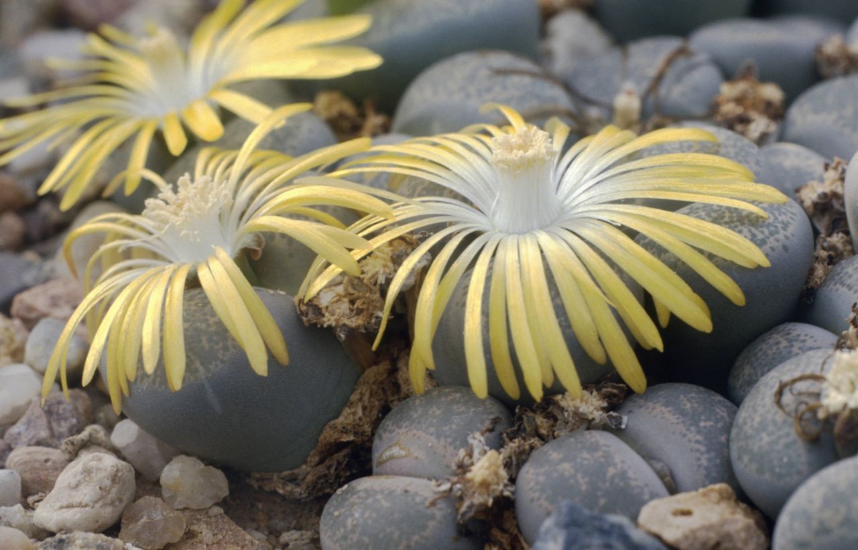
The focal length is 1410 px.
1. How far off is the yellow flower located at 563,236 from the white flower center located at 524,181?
0.6 centimetres.
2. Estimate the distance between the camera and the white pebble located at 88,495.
10.7 centimetres.
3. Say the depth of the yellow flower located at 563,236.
10.5 centimetres.
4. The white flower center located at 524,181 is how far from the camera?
10.8 centimetres.
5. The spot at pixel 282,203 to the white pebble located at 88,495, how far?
2.7 centimetres.
